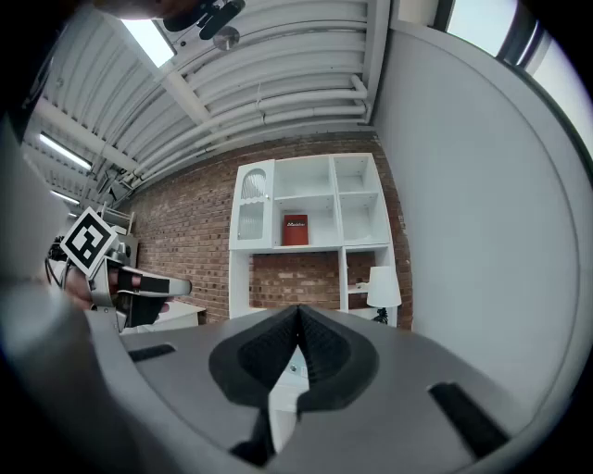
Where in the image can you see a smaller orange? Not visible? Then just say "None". None
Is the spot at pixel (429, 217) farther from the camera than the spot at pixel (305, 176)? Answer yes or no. No.
